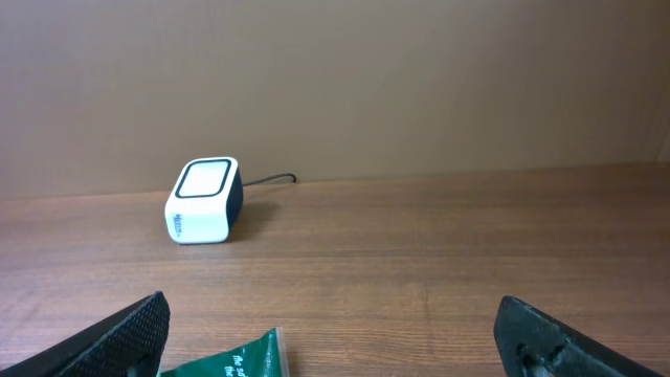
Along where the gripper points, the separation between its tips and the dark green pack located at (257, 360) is 4.6 in.
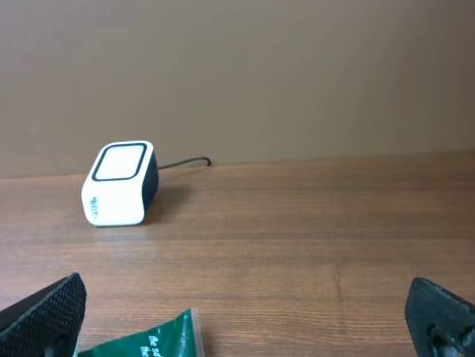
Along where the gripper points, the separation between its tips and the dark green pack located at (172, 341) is 4.6 in.
